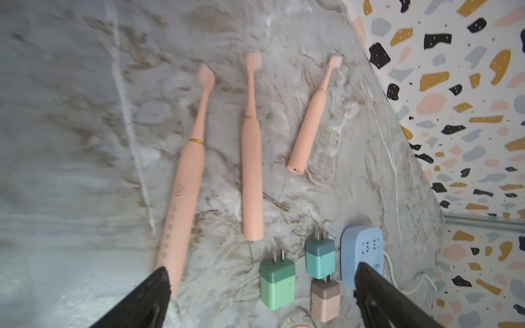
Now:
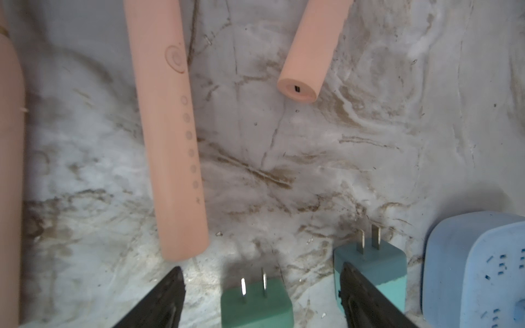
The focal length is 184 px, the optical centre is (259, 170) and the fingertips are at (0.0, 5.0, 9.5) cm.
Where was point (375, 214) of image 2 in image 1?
[320, 225]
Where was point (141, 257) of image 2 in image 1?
[228, 244]
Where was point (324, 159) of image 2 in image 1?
[301, 198]
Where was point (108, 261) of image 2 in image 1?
[214, 247]
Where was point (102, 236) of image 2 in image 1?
[213, 233]
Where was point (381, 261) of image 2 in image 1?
[325, 244]
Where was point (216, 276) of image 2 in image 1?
[258, 255]
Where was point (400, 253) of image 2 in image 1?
[332, 241]
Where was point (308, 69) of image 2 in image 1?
[300, 163]
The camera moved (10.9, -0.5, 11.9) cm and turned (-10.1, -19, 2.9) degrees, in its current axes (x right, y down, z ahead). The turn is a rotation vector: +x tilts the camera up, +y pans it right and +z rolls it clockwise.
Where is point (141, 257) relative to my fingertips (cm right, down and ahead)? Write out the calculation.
Match in image 1: (228, 244)
Lens distortion: small
With the camera's turn undone = (228, 244) rotated by (10.1, 19, -2.9) degrees = (293, 208)
Parallax in x = 293 - 141 = 152 px
Pixels from centre = 293 - 259 = 34 px
Depth = (focal length × move right - pixels from centre × move ahead) / parallax = (184 × 10.9 - 34 × 11.9) / 152 = (2005.6 - 404.6) / 152 = 1601 / 152 = 10.5 cm
Right of the camera ≈ -6.7 cm
Down from the camera ≈ 4.6 cm
Offset = (right, down, depth) - fingertips = (-6.7, 4.6, 10.5) - (0.0, 5.0, 9.5) = (-6.7, -0.4, 1.0) cm
Would the fingertips close on that exact spot? no
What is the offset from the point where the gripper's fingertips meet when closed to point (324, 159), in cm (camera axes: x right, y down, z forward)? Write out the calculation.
Match in image 1: (301, 198)
Lens distortion: small
With the camera's turn undone = (301, 198) rotated by (10.1, 19, -2.9) degrees = (373, 163)
Parallax in x = 373 - 324 = 49 px
Pixels from centre = 373 - 259 = 114 px
Depth = (focal length × move right - pixels from centre × move ahead) / parallax = (184 × 10.9 - 114 × 11.9) / 49 = (2005.6 - 1356.6) / 49 = 649 / 49 = 13.2 cm
Right of the camera = (x - centre x) × depth / focal length = (324 - 259) × 13.2 / 184 = 4.7 cm
Down from the camera = (y - centre y) × depth / focal length = (159 - 170) × 13.2 / 184 = -0.8 cm
Offset = (right, down, depth) - fingertips = (4.7, -0.8, 13.2) - (0.0, 5.0, 9.5) = (4.7, -5.8, 3.7) cm
Would the fingertips close on that exact spot? no
